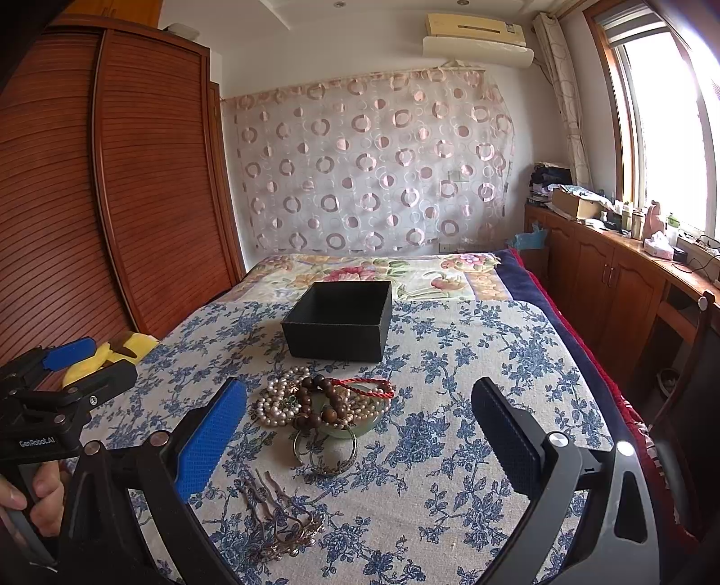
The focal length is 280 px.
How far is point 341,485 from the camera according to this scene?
202 mm

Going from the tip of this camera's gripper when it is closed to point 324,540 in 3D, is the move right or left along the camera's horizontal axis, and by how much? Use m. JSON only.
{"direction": "left", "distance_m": 0.027}

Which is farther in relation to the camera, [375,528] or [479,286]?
[479,286]

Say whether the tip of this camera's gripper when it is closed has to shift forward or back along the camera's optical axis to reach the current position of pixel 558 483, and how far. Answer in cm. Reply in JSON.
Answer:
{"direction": "back", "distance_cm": 8.4}

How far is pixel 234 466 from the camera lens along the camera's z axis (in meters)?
0.220

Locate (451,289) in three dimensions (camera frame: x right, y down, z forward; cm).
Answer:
(39.7, -6.2, 114.6)

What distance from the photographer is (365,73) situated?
1608mm

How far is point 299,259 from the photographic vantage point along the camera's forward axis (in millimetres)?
1561

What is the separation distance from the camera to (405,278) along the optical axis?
1.298m

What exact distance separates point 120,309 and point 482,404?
110.9 centimetres

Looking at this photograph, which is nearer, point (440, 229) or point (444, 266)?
point (444, 266)

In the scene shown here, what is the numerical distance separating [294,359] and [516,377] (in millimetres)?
289

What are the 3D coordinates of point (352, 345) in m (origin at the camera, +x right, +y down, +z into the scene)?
(-0.008, 0.051, 0.339)

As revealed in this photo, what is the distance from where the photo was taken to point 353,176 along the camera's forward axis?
79.37 inches

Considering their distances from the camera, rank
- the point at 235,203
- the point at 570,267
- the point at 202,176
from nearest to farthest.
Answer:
1. the point at 202,176
2. the point at 570,267
3. the point at 235,203

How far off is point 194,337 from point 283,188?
6.537 ft

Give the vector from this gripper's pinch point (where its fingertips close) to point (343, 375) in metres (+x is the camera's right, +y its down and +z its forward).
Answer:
(-0.020, 0.052, 0.203)

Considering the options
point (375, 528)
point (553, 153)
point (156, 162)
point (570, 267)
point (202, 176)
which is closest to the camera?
point (375, 528)

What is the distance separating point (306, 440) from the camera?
0.819 feet

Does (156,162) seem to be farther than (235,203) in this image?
No

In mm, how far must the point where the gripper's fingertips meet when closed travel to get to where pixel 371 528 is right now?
143

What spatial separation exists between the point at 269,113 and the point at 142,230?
1.653 meters

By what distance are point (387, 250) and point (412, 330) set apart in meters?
1.931

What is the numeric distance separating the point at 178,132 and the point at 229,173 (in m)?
1.290

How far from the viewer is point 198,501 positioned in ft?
0.583

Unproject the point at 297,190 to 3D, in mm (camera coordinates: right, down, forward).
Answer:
(-507, -933, 2119)

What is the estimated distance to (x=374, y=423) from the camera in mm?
258
